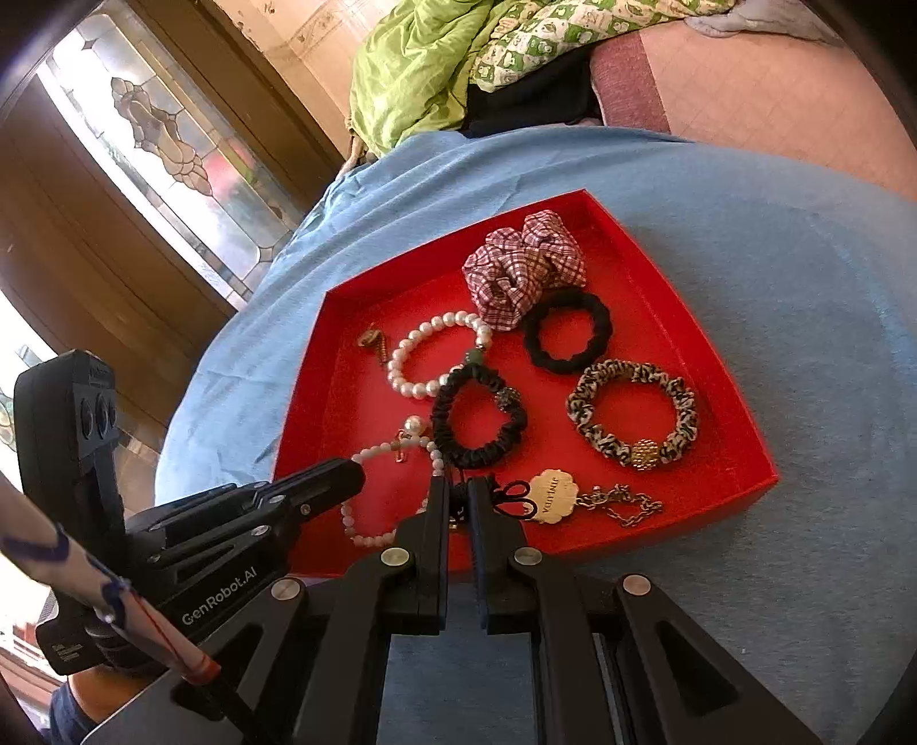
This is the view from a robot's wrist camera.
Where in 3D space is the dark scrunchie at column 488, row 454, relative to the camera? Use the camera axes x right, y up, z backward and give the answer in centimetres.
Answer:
(1.7, -2.8, -16.5)
